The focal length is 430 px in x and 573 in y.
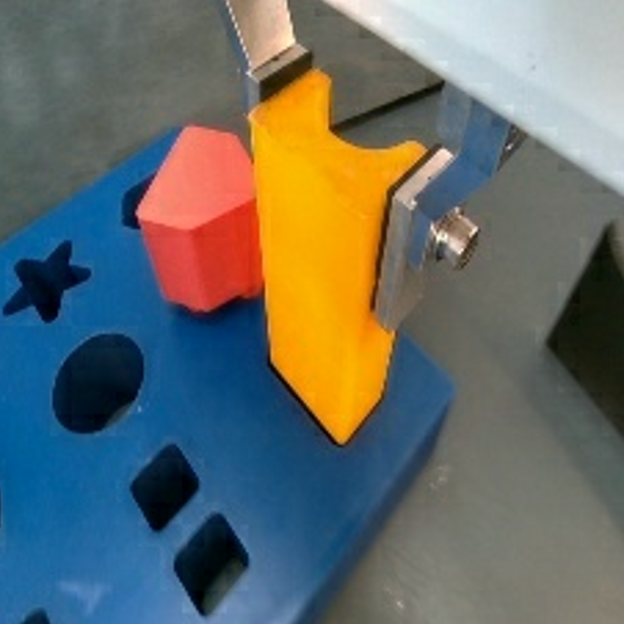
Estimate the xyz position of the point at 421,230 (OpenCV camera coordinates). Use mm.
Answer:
(26, -15, 106)

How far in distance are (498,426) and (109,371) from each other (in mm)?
218

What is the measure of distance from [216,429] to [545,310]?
221 millimetres

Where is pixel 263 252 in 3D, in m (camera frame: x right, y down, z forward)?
(-0.018, -0.016, 0.157)

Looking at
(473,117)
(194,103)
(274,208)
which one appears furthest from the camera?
(194,103)

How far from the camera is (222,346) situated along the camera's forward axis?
0.697 ft

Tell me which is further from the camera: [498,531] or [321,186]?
[498,531]

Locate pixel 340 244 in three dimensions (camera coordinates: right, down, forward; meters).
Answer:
(0.008, -0.014, 0.122)

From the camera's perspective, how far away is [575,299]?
0.244 metres

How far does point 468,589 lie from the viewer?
0.670 feet

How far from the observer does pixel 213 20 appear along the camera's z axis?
33.3 cm

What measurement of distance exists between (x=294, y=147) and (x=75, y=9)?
269mm

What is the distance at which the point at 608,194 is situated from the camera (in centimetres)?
33.9

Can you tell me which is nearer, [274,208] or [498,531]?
[274,208]

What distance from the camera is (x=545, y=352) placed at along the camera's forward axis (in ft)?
0.884

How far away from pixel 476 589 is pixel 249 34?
203mm

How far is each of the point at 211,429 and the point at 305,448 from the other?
4.2cm

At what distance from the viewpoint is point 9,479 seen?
18.1 cm

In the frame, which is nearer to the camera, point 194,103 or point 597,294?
point 597,294

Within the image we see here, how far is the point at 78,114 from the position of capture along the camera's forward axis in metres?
0.306

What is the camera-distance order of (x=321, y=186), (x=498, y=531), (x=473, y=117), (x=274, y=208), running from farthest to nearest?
1. (x=498, y=531)
2. (x=274, y=208)
3. (x=321, y=186)
4. (x=473, y=117)

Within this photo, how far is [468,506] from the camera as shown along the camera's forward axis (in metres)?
0.223

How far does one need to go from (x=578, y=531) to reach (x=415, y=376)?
107 mm
